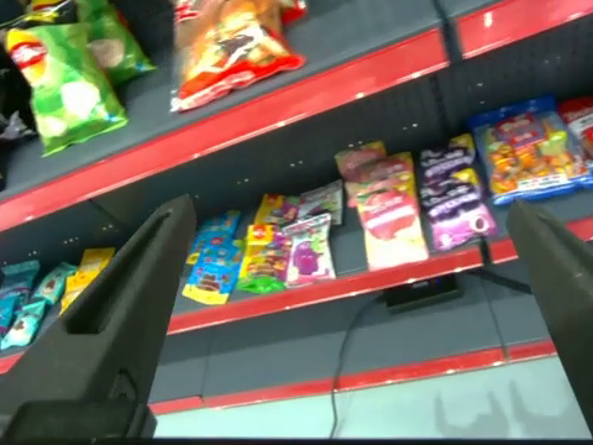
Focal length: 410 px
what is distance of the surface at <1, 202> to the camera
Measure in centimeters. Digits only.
62

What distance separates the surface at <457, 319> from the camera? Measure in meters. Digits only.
1.01

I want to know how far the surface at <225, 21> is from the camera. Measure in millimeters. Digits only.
482

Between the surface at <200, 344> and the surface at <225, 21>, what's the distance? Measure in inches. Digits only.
41

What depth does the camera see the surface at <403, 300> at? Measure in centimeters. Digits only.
106

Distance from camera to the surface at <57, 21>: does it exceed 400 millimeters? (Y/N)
Y

